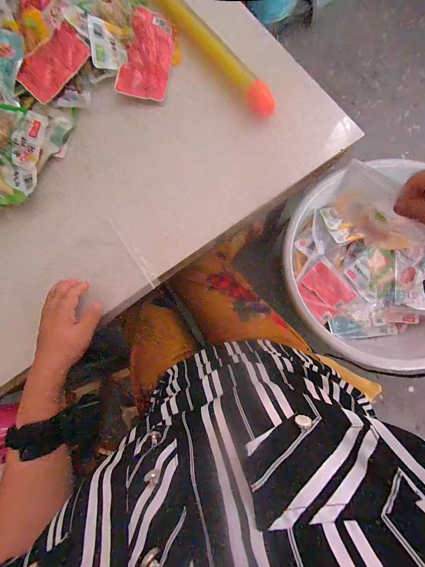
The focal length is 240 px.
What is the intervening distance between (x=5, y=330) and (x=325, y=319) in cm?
74.5

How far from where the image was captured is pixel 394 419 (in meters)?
0.718

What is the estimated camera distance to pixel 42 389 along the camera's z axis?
11.27 inches

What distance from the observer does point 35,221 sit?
1.270 feet

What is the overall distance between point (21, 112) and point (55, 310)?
0.316m

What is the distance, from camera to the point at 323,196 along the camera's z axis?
26.35 inches

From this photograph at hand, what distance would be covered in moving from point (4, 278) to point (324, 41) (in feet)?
3.619

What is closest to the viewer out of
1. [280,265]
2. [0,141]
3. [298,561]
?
[298,561]

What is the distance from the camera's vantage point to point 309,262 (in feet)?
2.313

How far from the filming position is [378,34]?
742 mm

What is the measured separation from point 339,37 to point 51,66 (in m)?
0.866

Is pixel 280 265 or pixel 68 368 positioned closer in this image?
pixel 68 368

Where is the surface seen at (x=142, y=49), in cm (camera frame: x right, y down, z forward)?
(-10.9, -36.5, 37.8)

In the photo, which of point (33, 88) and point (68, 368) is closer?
point (68, 368)

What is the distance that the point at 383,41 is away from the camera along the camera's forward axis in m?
0.749

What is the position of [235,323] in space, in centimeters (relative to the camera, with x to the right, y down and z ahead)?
(4.0, 6.8, 41.6)

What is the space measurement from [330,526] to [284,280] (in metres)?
0.523

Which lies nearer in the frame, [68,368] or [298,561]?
[298,561]

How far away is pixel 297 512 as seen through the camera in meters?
0.134

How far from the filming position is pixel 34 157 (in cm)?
37.0

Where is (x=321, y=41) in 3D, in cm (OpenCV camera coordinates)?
(34.7, -76.7, 77.2)

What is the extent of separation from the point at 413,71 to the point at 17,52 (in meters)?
1.063

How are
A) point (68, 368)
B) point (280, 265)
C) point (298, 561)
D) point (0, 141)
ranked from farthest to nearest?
point (280, 265) > point (0, 141) > point (68, 368) > point (298, 561)
